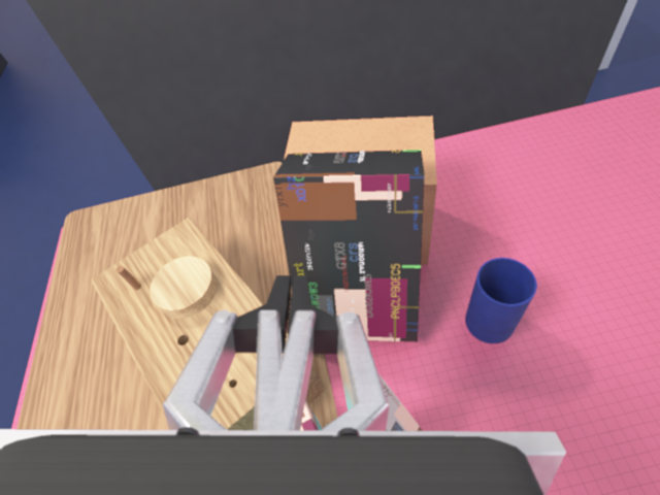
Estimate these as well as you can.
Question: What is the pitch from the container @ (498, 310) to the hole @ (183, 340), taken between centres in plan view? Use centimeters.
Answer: approximately 24.9 centimeters

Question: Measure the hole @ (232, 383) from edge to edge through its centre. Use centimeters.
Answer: approximately 0.6 centimeters

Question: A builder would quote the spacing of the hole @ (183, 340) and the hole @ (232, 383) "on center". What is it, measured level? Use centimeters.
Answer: approximately 5.6 centimeters

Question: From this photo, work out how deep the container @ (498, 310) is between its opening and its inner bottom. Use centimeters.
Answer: approximately 6.8 centimeters

